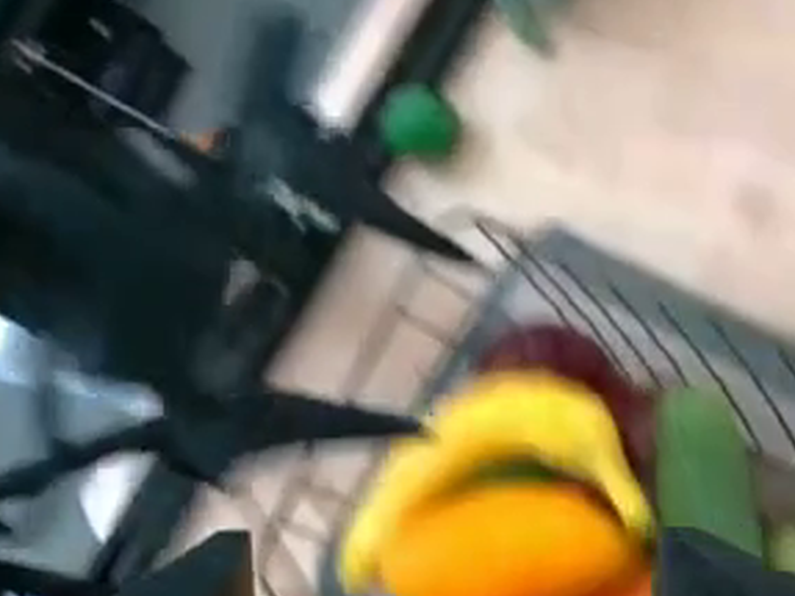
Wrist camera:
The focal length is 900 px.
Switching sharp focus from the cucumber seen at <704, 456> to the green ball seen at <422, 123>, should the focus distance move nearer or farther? farther
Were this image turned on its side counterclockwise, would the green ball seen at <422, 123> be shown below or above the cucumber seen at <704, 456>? below
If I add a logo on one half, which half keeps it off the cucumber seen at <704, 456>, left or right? left
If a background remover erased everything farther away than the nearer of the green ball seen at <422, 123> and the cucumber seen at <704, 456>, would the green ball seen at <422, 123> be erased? yes
